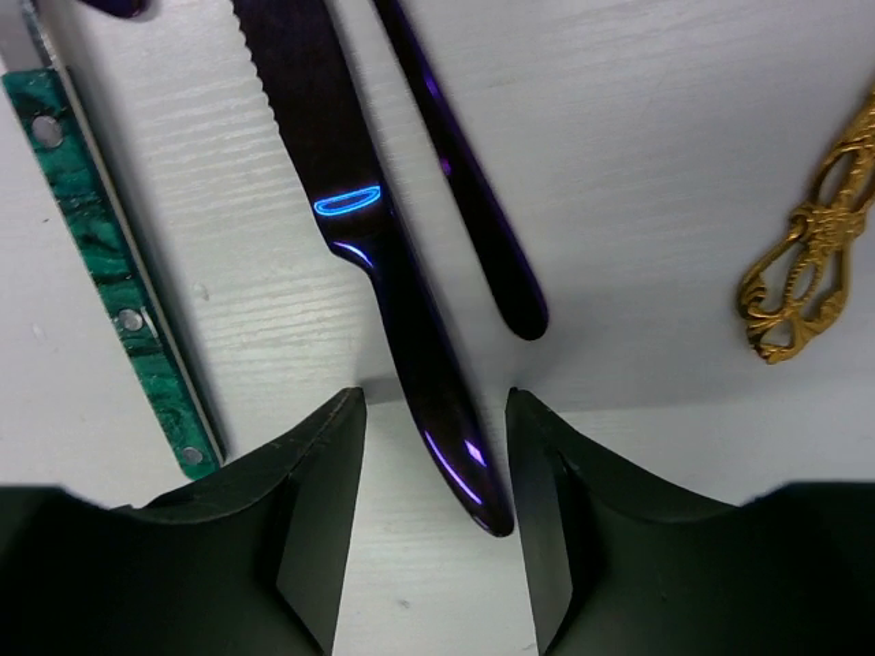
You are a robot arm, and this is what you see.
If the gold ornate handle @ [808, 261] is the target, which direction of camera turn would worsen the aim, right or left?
left
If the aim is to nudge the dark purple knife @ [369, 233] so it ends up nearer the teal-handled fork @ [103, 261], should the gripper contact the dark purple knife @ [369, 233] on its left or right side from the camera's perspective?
right
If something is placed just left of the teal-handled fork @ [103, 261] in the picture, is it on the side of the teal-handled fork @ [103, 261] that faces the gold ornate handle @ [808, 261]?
no
